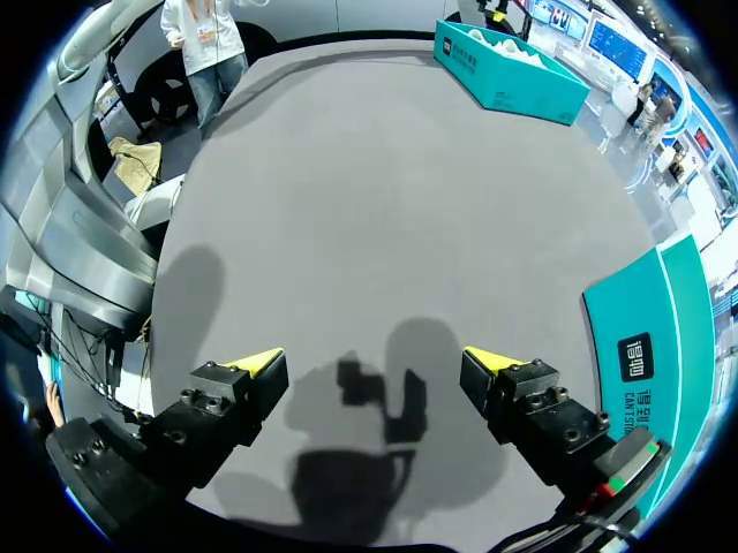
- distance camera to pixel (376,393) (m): 0.21
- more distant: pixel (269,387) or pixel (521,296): pixel (521,296)
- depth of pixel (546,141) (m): 0.37
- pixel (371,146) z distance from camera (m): 0.35
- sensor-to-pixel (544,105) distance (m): 0.37
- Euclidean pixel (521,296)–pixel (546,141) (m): 0.37
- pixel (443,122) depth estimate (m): 0.38
